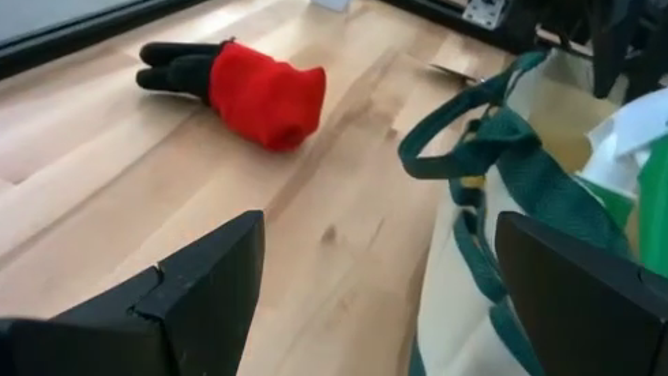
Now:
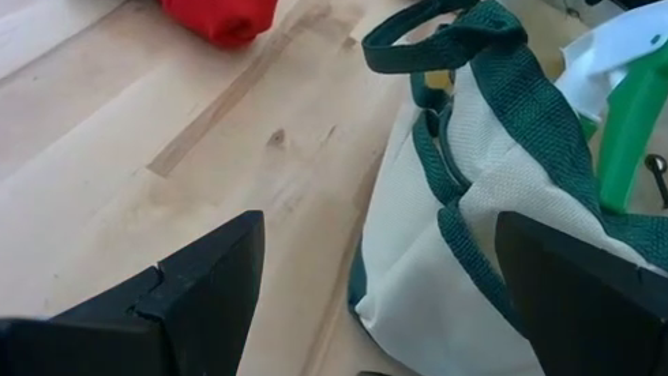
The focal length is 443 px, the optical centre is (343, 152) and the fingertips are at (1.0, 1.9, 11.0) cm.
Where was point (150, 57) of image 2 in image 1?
[212, 167]
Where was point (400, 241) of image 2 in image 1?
[455, 339]
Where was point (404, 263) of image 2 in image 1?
[462, 360]
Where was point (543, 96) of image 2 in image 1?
[567, 190]
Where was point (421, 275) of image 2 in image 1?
[481, 373]
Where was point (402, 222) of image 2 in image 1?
[456, 320]
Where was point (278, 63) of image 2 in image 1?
[326, 160]
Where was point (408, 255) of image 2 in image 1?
[465, 352]
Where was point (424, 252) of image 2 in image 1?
[481, 350]
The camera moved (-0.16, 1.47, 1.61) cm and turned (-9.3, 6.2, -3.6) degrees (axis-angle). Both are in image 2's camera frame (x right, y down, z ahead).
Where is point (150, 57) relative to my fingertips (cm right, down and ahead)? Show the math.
Match in image 1: (212, 167)
Lens distortion: small
Corrected for the turn = (212, 167) rotated by (9.3, -6.2, 3.6) degrees = (158, 84)
Disparity in y = 84 - 57 = 27 px
Pixels from centre = 84 - 152 = -68 px
Depth = (focal length * move down - pixels from centre * move ahead) / disparity = (443 * 1.47 - (-68) * 1.61) / 27 = (651.21 - (-109.48)) / 27 = 760.69 / 27 = 28.2 cm
Right of the camera = (x - centre x) * depth / focal length = (150 - 343) * 28.2 / 443 = -12.3 cm
Down from the camera = (y - centre y) * depth / focal length = (57 - 152) * 28.2 / 443 = -6.0 cm
From the fingertips = (right, down, depth) - fingertips = (-12.3, -6.0, 28.2) - (1.0, 1.9, 11.0) = (-13.3, -7.9, 17.2) cm
Between the fingers? no
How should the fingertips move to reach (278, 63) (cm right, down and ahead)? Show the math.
Match in image 1: (326, 160)
Lens distortion: small
Corrected for the turn = (326, 160) rotated by (9.3, -6.2, 3.6) degrees = (279, 85)
Disparity in y = 85 - 63 = 22 px
Pixels from centre = 85 - 152 = -67 px
Depth = (focal length * move down - pixels from centre * move ahead) / disparity = (443 * 1.47 - (-67) * 1.61) / 22 = (651.21 - (-107.87)) / 22 = 759.08 / 22 = 34.5 cm
Right of the camera = (x - centre x) * depth / focal length = (278 - 343) * 34.5 / 443 = -5.1 cm
Down from the camera = (y - centre y) * depth / focal length = (63 - 152) * 34.5 / 443 = -6.9 cm
From the fingertips = (right, down, depth) - fingertips = (-5.1, -6.9, 34.5) - (1.0, 1.9, 11.0) = (-6.1, -8.8, 23.5) cm
Between the fingers? no
